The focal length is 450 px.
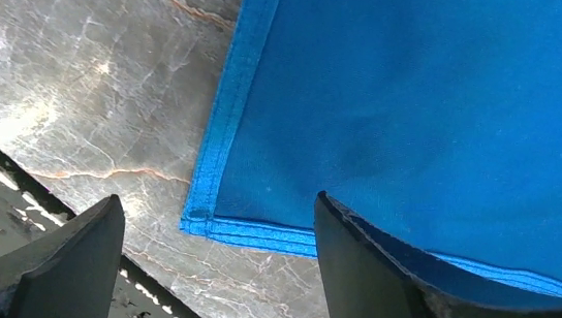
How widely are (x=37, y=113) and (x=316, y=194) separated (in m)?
0.10

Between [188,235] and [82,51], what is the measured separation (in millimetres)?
85

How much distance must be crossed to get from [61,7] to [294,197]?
97mm

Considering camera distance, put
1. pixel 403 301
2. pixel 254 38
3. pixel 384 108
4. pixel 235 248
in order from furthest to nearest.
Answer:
1. pixel 235 248
2. pixel 384 108
3. pixel 254 38
4. pixel 403 301

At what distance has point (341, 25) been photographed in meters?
0.12

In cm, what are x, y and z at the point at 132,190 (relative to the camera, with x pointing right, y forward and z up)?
(-5.5, 15.9, -1.2)

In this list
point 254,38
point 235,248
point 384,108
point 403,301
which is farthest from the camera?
point 235,248

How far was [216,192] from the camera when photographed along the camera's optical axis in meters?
0.16

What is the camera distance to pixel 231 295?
206 mm

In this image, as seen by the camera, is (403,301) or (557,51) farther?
(557,51)

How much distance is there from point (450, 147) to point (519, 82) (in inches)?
1.08

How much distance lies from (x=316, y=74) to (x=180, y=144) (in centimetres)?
5.0

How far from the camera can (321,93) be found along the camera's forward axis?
0.14 meters

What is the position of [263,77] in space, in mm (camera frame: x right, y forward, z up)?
(-5, 130, 24)

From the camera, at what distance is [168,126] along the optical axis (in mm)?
142

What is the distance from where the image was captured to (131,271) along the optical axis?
19.0cm

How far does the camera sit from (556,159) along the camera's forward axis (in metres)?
0.16

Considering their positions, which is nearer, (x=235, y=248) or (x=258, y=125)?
(x=258, y=125)

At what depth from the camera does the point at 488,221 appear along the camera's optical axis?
17.9 centimetres

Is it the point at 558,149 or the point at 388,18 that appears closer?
the point at 388,18

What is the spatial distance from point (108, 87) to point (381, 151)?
90mm

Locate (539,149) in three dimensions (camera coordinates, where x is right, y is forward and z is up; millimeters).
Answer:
(85, 159, 3)

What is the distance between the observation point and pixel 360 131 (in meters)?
0.15
